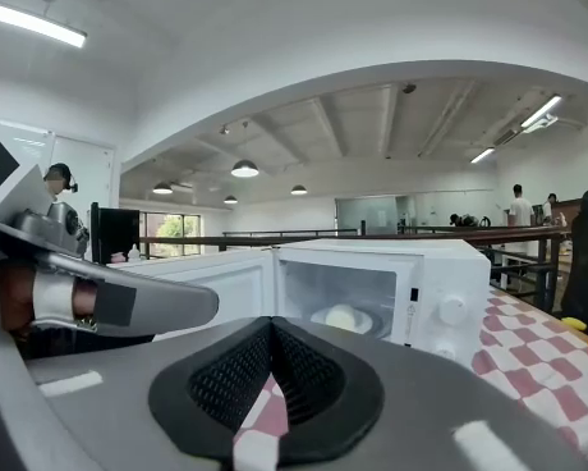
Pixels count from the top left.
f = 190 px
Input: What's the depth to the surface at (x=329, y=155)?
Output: 5.30 m
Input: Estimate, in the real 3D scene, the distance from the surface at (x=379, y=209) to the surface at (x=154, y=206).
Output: 6.33 m
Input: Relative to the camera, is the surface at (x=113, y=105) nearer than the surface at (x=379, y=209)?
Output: Yes
